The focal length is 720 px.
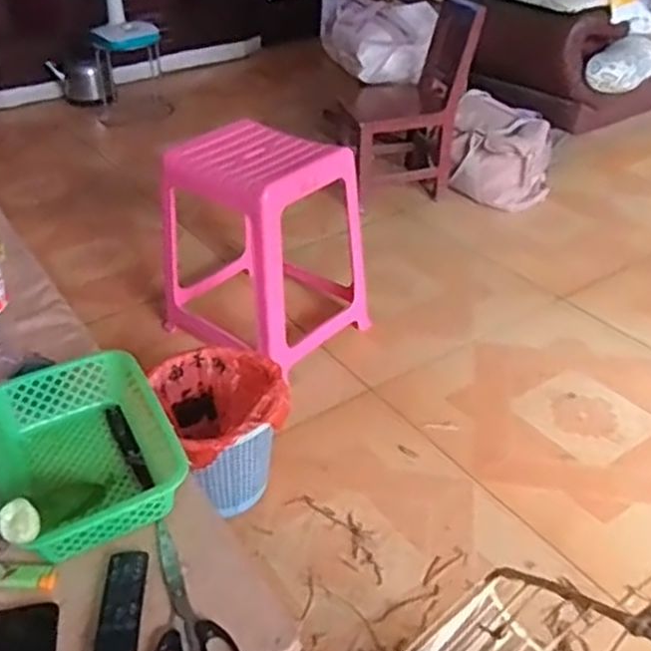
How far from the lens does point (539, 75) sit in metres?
2.126

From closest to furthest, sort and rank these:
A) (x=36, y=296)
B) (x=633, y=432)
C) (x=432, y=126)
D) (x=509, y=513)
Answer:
(x=36, y=296)
(x=509, y=513)
(x=633, y=432)
(x=432, y=126)

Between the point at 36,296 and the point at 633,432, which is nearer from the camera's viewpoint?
the point at 36,296

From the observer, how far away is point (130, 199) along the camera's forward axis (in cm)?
227.9

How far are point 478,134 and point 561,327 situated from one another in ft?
2.271

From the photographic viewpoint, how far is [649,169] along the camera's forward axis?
7.635 ft

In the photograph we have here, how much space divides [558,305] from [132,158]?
5.187 ft

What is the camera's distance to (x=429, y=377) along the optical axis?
1557 millimetres

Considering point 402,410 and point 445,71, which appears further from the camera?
point 445,71

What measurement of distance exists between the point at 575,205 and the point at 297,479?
1301mm

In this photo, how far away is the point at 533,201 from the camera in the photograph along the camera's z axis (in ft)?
7.131

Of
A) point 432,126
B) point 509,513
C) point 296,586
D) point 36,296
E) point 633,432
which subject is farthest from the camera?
point 432,126

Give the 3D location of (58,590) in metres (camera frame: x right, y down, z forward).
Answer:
(-0.249, 0.246, 0.661)

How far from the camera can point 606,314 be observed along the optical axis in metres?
1.735

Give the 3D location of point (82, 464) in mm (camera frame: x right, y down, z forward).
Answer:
(-270, 154, 784)

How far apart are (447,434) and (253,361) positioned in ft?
1.401

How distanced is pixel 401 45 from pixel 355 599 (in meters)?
1.663

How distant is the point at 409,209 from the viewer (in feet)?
6.779

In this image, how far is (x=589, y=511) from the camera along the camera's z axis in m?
1.305

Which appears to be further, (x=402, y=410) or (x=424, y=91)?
(x=424, y=91)

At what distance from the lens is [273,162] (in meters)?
1.420

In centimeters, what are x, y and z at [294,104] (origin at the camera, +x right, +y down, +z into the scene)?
(-11.6, -83.3, 265.1)

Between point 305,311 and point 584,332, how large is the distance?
2.060ft
